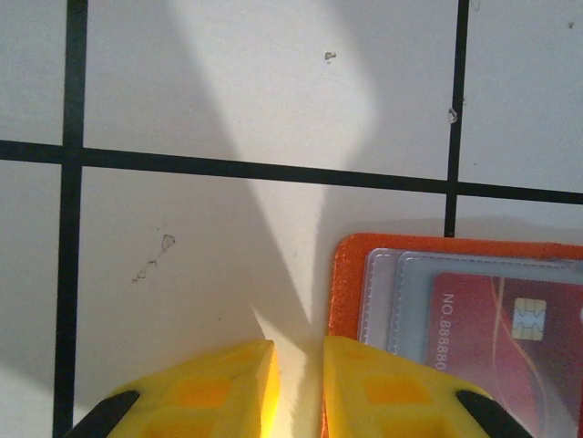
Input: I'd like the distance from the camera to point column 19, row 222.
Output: 7.4 cm, roughly.
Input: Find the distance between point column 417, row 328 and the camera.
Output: Its depth is about 9.5 cm.
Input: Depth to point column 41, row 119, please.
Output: Around 7.4 cm.
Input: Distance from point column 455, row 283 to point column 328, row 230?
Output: Roughly 3.6 cm.
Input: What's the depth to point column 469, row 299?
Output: It's roughly 9.3 cm from the lens.
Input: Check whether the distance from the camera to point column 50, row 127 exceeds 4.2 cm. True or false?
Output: True
